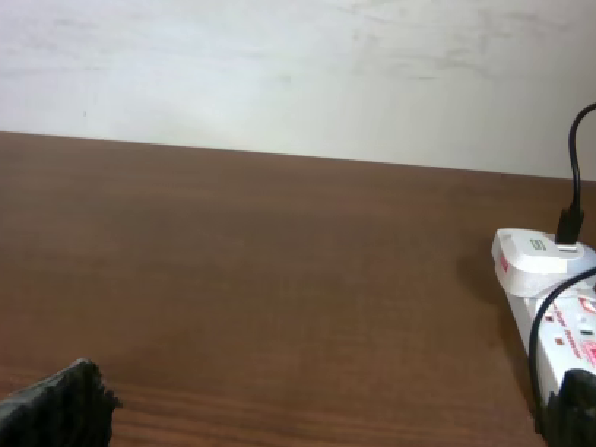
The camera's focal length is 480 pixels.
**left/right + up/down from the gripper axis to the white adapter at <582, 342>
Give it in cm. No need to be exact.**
17 to the right, 14 down

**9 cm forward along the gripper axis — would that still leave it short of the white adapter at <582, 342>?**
Yep.

